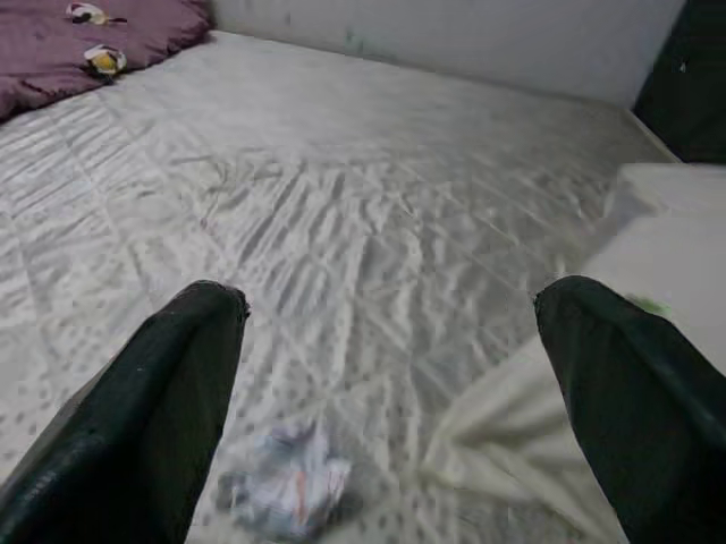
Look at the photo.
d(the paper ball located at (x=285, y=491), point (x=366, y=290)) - 0.253 m
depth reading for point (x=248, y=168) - 0.720 m
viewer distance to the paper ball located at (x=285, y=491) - 0.317 m
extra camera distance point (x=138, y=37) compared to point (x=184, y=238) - 0.501 m
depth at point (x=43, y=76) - 0.834 m
